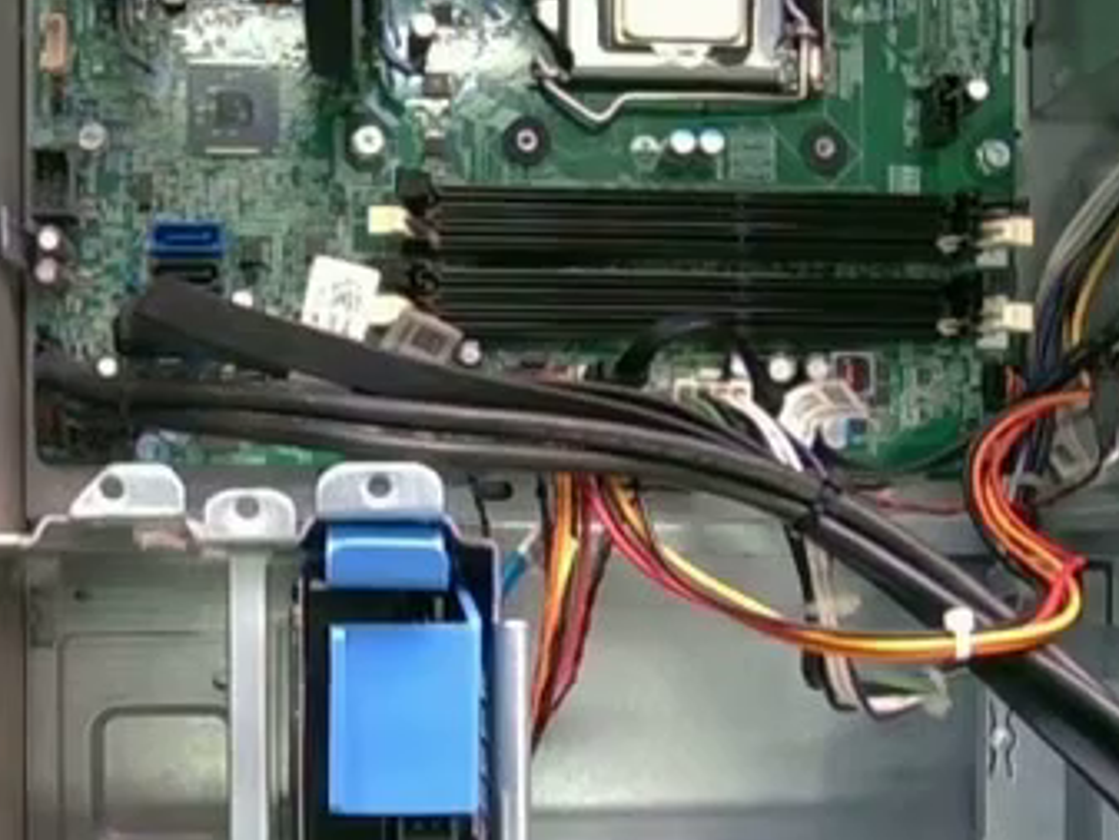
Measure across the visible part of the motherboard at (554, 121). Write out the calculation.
Actual size ≈ 24.6 cm
Opposite edges: (31, 121), (1014, 121)
Size in the image = 1014 - 31 = 983 px
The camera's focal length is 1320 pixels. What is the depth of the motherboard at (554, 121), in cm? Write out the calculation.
Depth = focal length × actual size / size in the image = 1320 × 24.6 / 983 = 33.0 cm
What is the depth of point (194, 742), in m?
0.333
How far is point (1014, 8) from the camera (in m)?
0.331
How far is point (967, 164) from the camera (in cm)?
33.0
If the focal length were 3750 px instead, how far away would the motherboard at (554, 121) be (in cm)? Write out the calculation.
Depth = focal length × actual size / size in the image = 3750 × 24.6 / 983 = 93.8 cm
